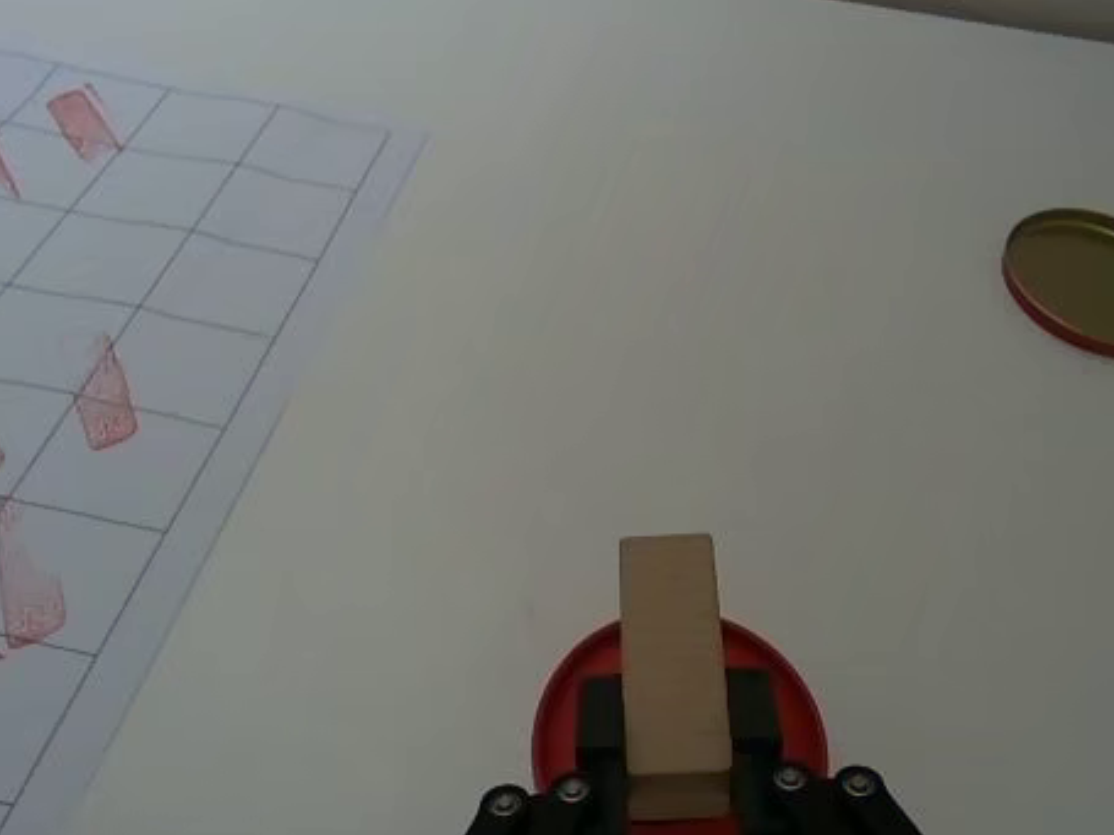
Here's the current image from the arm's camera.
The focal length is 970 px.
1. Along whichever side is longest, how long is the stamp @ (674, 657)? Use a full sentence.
The longest visible dimension of the stamp @ (674, 657) is 0.049m.
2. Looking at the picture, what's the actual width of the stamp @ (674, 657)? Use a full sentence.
A grasp on the stamp @ (674, 657) requires a jaw opening of about 0.017m.
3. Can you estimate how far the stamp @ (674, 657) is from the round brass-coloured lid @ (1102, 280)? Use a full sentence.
A string stretched from the round brass-coloured lid @ (1102, 280) to the stamp @ (674, 657) would measure 0.224m.
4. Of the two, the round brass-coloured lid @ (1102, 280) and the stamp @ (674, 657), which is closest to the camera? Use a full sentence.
In the depth comparison of the round brass-coloured lid @ (1102, 280) and the stamp @ (674, 657), the closer one is the stamp.
